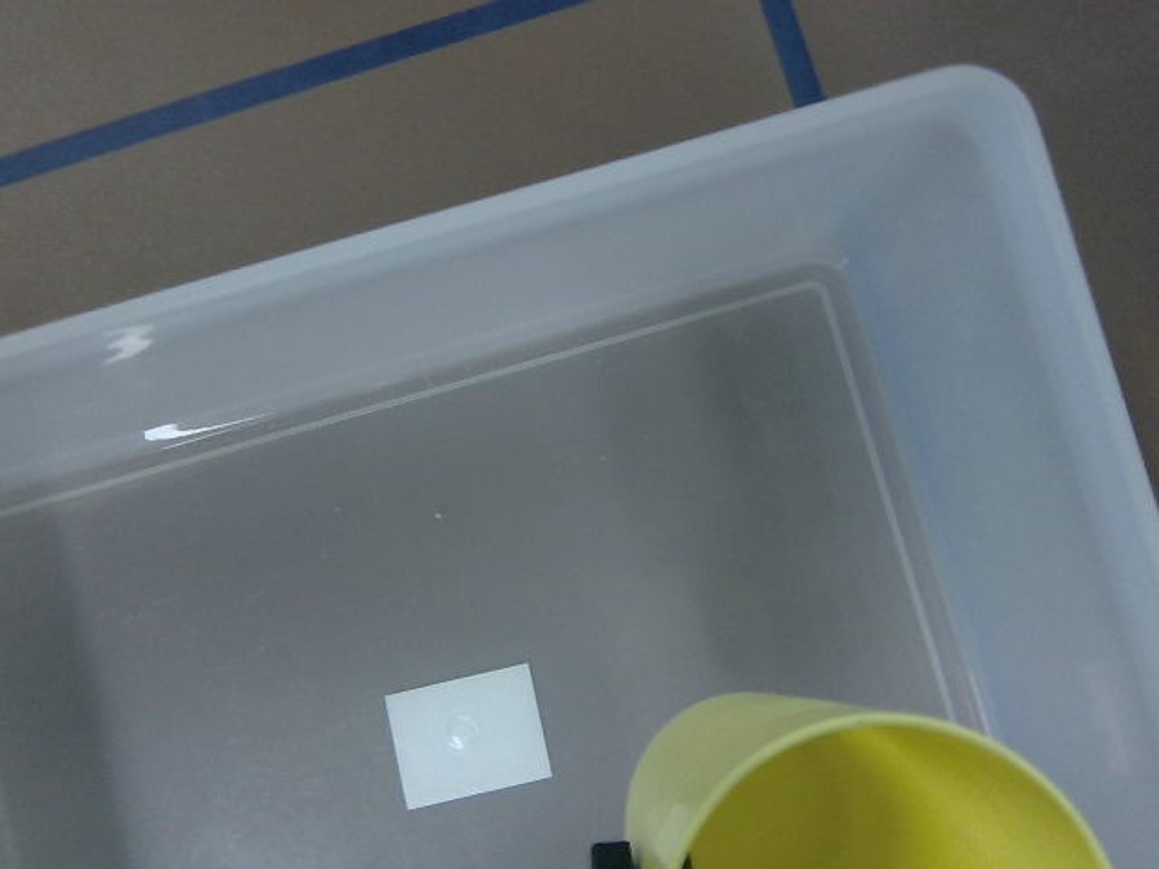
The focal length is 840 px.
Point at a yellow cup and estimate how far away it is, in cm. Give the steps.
Pixel: (870, 786)
Opposite edges: (632, 781), (1049, 781)
Apparent span = 1049 - 632 = 417 px
Physical span ≈ 9.5 cm
Distance = focal length * physical span / apparent span = 840 * 9.5 / 417 = 19.1 cm
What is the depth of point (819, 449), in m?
0.262
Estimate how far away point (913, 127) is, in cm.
17.6
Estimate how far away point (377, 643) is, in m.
0.261
